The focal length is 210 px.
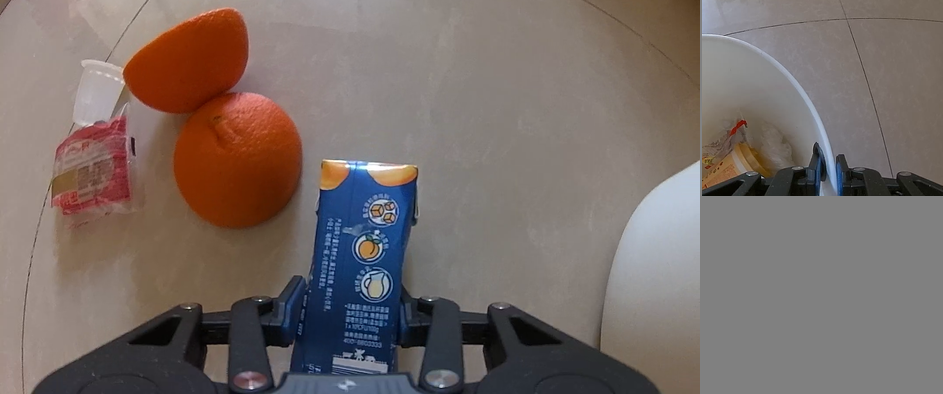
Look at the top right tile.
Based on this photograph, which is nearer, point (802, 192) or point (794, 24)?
point (802, 192)

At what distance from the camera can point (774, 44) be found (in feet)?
1.52

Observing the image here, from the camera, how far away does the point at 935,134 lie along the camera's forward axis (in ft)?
1.45

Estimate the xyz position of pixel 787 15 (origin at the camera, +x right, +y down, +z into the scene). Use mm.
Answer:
(-89, -209, 496)

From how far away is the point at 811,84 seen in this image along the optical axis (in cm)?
44.1

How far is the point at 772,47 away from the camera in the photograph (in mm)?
459

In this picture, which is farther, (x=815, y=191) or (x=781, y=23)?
(x=781, y=23)

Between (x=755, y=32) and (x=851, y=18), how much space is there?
24.7 cm

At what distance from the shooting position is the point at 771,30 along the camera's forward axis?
47.4cm

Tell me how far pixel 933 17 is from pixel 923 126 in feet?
1.26

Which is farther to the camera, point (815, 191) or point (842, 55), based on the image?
point (842, 55)

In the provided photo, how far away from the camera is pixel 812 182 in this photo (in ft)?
0.30

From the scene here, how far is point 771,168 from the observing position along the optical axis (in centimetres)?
27.6

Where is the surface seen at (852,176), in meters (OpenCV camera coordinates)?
(0.015, 0.039, 0.099)

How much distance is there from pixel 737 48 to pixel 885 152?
1.191 ft

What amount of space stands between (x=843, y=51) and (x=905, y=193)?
16.96 inches

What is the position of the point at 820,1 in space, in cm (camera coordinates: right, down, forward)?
(-0.8, -26.1, 52.6)

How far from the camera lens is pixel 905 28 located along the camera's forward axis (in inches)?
21.19

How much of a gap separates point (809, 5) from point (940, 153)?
496mm

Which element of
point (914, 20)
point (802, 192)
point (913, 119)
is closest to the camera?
point (802, 192)

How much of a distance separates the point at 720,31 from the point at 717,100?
1.099 ft

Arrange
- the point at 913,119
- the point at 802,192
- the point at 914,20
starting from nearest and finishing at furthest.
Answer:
the point at 802,192
the point at 913,119
the point at 914,20

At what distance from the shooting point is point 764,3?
1.647 ft
